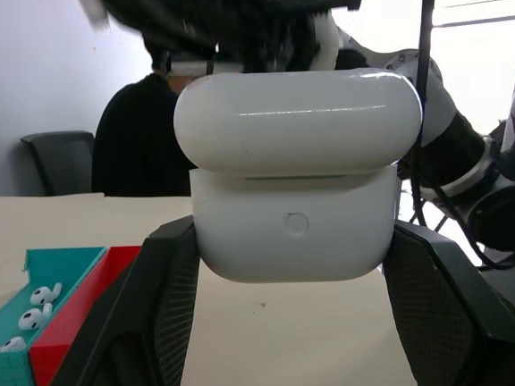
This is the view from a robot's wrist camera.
- grip width for the white case @ (295, 200) (millimeters): 49
- the white case @ (295, 200) camera distance (millimeters): 82
